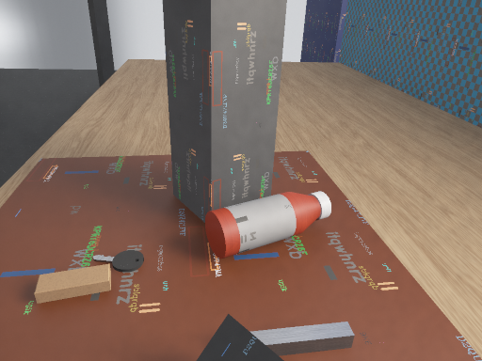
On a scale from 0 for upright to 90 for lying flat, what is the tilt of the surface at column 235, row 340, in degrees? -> 52
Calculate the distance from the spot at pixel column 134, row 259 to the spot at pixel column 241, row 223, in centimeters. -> 10.6
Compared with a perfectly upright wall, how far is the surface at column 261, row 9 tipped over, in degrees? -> 0
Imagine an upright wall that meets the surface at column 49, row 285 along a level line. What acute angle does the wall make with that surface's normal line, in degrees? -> 1
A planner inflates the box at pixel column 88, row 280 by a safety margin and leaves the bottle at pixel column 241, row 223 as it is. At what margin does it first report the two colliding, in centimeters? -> 9.4
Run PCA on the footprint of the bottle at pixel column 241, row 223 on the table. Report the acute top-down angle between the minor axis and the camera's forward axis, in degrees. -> 29
